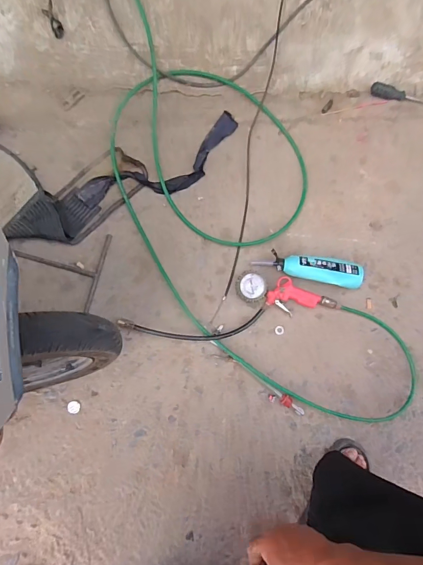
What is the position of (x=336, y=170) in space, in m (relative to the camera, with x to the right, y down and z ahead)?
(0.301, -0.266, 0.901)

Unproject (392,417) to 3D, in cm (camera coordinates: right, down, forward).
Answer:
(43.3, 32.2, 83.8)

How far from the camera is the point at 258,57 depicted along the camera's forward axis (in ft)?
2.947

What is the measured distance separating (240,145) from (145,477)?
0.782 metres

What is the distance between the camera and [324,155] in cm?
91.4

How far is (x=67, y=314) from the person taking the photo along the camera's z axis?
1.819 ft

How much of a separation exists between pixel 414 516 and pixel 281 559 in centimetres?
20.2

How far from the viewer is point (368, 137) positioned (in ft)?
3.039

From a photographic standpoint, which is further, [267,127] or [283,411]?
[267,127]

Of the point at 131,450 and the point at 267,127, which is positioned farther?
the point at 267,127

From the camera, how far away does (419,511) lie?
463 mm

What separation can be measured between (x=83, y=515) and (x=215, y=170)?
0.811 metres

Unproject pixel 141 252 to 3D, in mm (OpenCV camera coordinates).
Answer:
(-157, -66, 870)

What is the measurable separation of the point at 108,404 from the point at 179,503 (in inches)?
10.54

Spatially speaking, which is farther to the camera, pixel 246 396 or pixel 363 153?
pixel 363 153

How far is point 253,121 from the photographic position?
0.910 meters

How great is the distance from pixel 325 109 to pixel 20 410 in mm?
983

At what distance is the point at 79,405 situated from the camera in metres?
0.806

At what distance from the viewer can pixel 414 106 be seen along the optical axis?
3.168 ft

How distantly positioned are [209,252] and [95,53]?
49.5cm

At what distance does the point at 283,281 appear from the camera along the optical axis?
84.6cm
